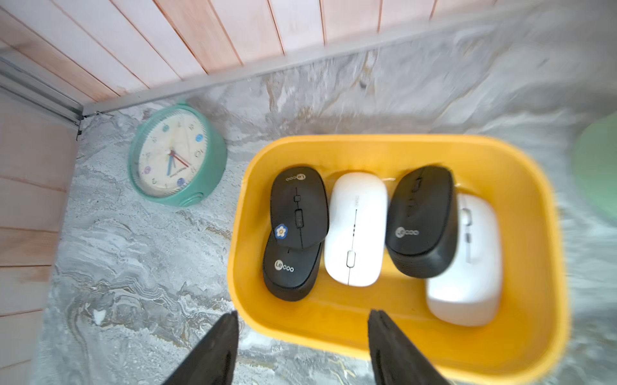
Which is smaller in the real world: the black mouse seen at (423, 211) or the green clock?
the black mouse
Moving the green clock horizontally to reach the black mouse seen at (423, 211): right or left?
right
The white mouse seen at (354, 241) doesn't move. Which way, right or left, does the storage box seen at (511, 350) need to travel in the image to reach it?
left
